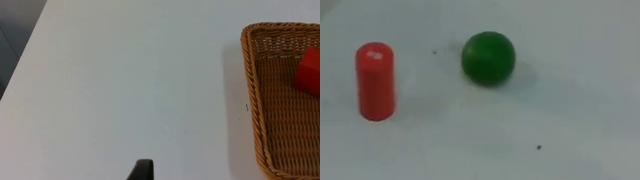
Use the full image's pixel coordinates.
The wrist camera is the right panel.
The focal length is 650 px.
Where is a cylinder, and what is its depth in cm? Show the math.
Location: (376, 83)
Edges: (357, 82), (394, 81)
Apparent span = √((394 - 357)² + (82 - 81)²) = 37 px
True span ≈ 2.8 cm
Distance from the camera = focal length · true span / apparent span = 650 · 2.8 / 37 = 49.2 cm
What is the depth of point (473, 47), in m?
0.518
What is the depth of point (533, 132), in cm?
50.4
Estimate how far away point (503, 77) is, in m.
0.520
